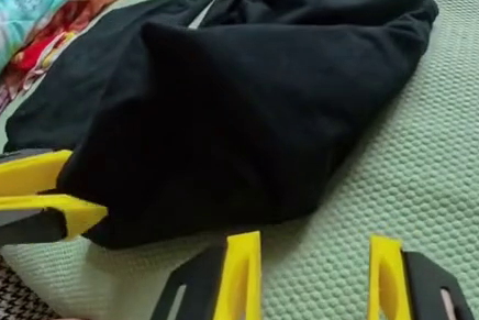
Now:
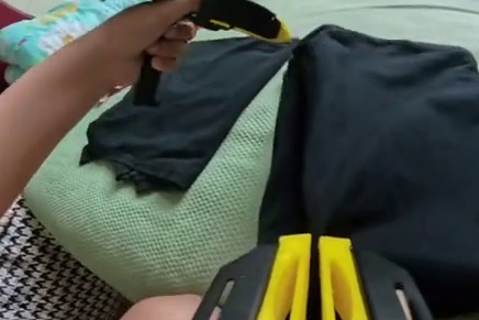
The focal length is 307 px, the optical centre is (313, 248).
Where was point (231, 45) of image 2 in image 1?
[142, 10]
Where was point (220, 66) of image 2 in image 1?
[123, 38]
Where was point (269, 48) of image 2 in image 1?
[177, 9]
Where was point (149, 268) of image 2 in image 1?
[48, 280]
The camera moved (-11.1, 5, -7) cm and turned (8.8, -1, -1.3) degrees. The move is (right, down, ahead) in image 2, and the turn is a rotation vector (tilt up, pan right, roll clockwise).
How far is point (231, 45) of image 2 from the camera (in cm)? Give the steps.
In image 1: (142, 10)
Lens distortion: too large to triangulate
Estimated depth: about 50.8 cm
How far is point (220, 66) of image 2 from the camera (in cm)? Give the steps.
In image 1: (123, 38)
Lens distortion: too large to triangulate
Estimated depth: about 47.4 cm
